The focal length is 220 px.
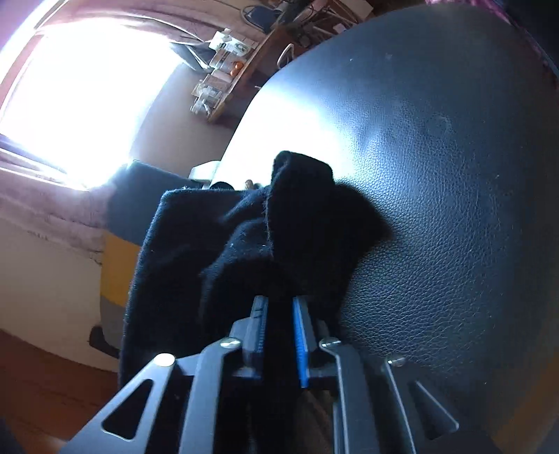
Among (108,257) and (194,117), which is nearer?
(108,257)

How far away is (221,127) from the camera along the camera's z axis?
4.046ft

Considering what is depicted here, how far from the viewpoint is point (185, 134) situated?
1137mm

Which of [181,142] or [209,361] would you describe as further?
[181,142]

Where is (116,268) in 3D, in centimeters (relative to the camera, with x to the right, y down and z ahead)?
(-88.5, 13.7, 91.6)

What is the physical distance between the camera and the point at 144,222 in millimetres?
932

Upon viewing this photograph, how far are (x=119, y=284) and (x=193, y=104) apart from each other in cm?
118.1

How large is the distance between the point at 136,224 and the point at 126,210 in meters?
0.10

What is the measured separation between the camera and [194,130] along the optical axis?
45.66 inches

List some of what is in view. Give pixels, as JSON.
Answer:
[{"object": "sunlit curtained window", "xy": [77, 91]}]

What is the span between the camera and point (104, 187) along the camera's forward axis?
82.4 cm

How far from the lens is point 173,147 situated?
111.1 centimetres

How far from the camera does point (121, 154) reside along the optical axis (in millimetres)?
923

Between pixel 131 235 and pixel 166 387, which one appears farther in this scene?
pixel 131 235

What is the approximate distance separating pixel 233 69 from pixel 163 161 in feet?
2.24

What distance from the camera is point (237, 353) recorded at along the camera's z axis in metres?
0.07

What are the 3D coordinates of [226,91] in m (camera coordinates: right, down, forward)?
(-0.296, -0.854, 0.961)

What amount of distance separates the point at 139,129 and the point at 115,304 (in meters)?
1.05
